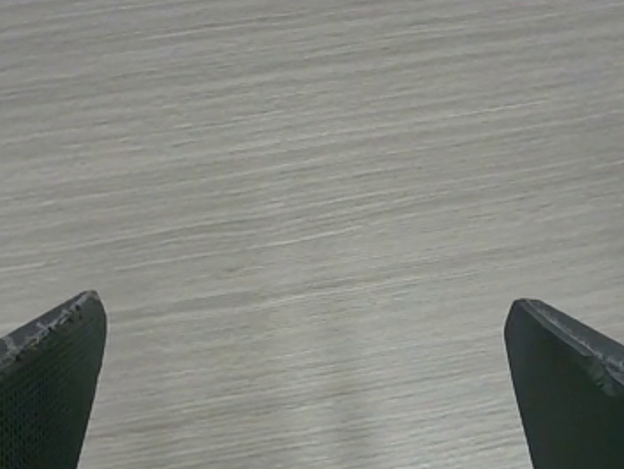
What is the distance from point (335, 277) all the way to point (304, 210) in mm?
47

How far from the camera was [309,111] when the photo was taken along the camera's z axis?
45.6 centimetres

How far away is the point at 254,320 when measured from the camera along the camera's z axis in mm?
412

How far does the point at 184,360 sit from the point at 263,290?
62 millimetres

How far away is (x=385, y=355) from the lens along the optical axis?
1.329ft

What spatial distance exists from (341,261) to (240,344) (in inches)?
3.07

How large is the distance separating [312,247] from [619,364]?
0.326m

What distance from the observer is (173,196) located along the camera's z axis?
0.437 meters

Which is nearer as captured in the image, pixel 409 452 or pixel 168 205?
pixel 409 452

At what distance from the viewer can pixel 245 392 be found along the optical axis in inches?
15.69

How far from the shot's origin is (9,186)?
440 millimetres

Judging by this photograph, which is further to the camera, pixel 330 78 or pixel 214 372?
pixel 330 78

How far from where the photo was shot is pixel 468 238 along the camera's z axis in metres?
0.428

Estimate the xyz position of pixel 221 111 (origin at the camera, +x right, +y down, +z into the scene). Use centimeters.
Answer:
(-5.9, -8.1, 45.7)

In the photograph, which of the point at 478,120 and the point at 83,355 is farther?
the point at 478,120

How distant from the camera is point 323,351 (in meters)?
0.406

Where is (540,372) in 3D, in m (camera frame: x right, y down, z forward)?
(0.043, 0.026, 0.131)

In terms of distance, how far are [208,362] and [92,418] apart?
7.2 centimetres

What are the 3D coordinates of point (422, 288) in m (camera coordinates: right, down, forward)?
(0.067, 0.032, 0.418)

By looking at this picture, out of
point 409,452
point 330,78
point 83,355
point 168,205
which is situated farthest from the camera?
point 330,78

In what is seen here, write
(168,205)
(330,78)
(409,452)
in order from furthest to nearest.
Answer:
(330,78) > (168,205) > (409,452)

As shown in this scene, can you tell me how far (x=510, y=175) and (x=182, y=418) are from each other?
0.251 metres

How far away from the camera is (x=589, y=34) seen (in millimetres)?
476
